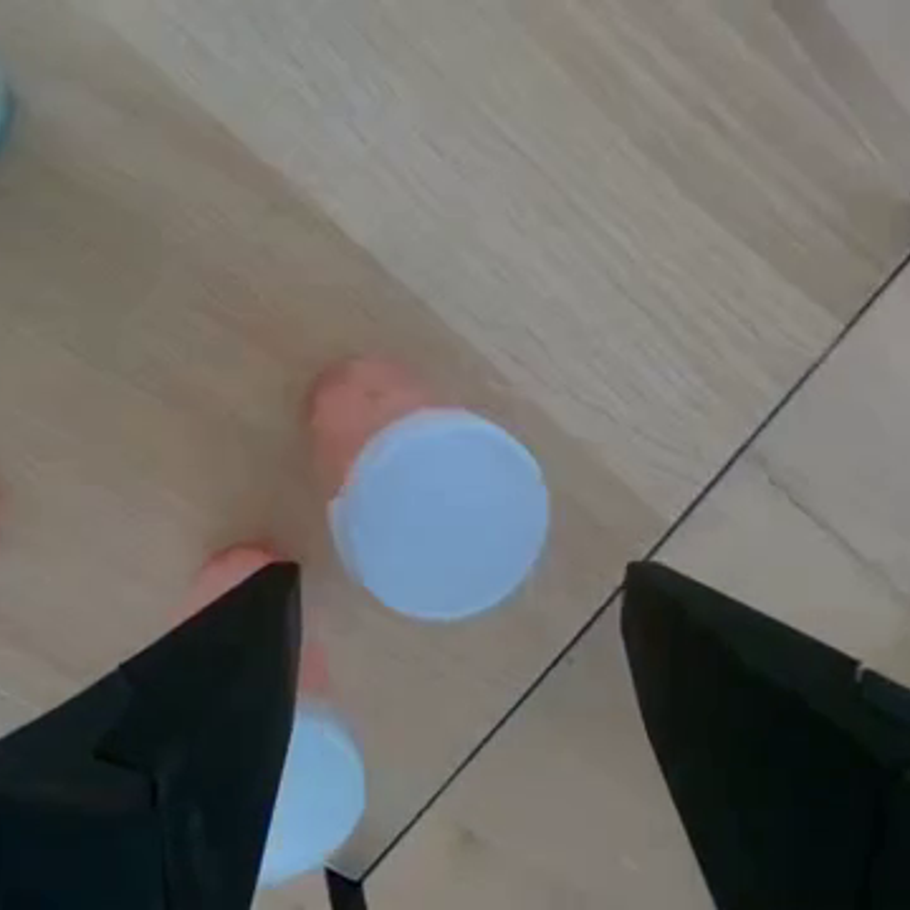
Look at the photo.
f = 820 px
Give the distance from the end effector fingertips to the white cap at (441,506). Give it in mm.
15 mm
